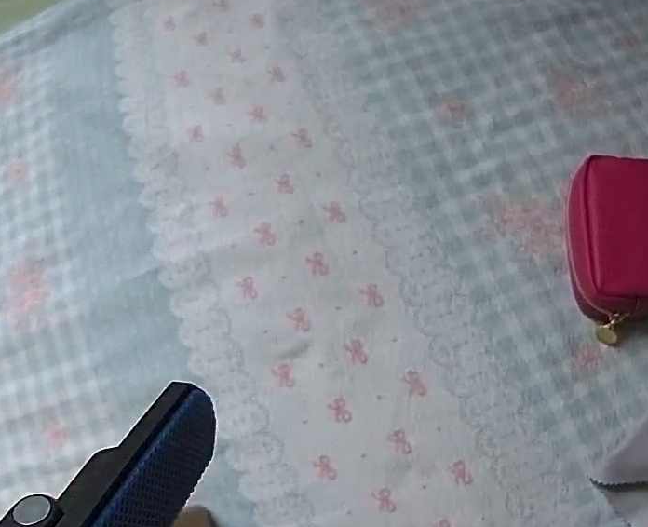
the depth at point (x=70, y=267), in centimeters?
40.0 centimeters

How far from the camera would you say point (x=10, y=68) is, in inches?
18.4 inches

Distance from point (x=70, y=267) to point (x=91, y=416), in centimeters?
10.9 centimeters

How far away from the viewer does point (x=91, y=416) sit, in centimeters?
36.6 centimeters

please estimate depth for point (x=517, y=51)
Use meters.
0.404 meters

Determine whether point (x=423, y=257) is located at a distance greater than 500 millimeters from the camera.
nope

